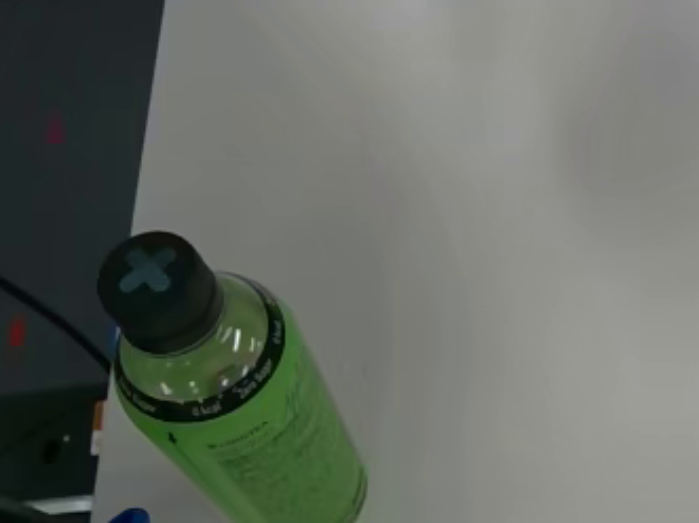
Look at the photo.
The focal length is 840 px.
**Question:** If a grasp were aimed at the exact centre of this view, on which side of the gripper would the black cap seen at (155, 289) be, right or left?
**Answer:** Left

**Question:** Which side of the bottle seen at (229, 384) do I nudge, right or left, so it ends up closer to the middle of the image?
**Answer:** Left

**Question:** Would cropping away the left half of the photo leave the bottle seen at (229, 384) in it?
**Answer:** No

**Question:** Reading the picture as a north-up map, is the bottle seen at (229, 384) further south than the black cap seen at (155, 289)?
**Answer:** Yes

